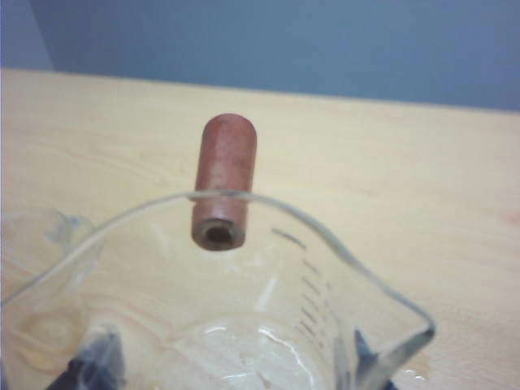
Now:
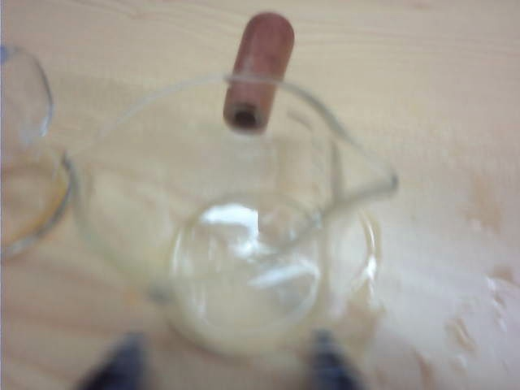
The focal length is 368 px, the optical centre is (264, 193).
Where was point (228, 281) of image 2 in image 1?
out of view
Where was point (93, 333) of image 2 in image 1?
out of view
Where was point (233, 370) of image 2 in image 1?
out of view
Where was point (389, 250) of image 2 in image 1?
out of view
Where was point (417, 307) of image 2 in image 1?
out of view
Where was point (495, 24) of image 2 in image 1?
[413, 227]
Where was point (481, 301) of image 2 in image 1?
out of view
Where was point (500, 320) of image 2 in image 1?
out of view
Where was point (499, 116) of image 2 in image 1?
[415, 296]
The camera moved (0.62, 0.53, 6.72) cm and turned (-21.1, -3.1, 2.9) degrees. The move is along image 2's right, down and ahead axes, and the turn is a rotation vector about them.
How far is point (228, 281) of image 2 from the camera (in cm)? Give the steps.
Match in image 1: out of view, so can't triangulate
Depth by eye ~ 12.0 cm
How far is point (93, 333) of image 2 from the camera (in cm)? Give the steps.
Match in image 1: out of view, so can't triangulate
Depth by eye ~ 11.6 cm
